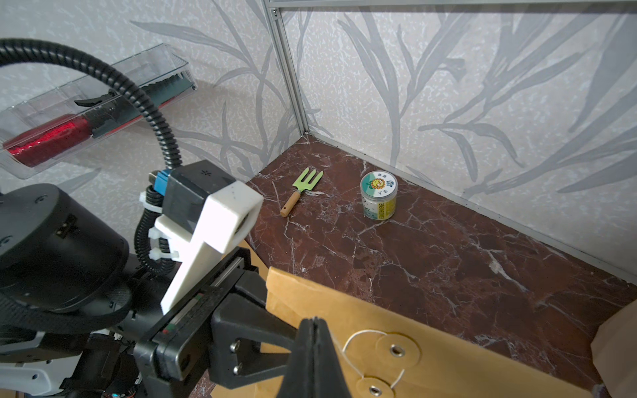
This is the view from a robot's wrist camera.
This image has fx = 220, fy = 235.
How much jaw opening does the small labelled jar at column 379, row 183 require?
about 7.6 centimetres
